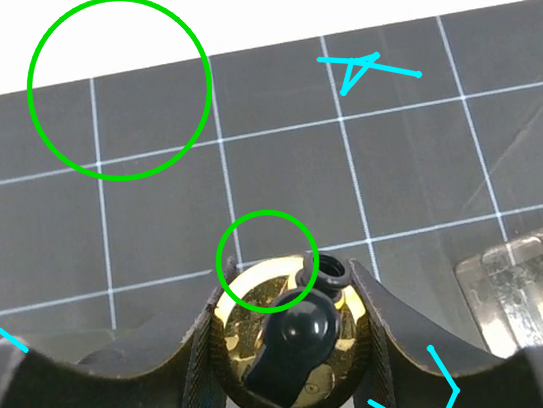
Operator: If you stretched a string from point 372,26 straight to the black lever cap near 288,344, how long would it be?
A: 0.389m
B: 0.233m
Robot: A
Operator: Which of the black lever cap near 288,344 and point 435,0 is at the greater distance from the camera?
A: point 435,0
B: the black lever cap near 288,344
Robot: A
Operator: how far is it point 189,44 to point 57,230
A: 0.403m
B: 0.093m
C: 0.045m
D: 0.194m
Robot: D
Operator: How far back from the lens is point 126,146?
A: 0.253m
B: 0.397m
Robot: B
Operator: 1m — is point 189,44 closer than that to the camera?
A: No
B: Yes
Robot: B
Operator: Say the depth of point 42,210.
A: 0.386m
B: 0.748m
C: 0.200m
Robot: A
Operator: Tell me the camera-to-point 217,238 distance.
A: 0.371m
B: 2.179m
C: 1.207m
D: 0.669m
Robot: A
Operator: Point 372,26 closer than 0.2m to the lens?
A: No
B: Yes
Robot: A
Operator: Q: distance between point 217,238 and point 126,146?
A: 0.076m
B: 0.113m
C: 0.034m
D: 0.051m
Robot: B
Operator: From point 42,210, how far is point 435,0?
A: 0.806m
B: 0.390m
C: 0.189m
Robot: B
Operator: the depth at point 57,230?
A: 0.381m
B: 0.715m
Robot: A
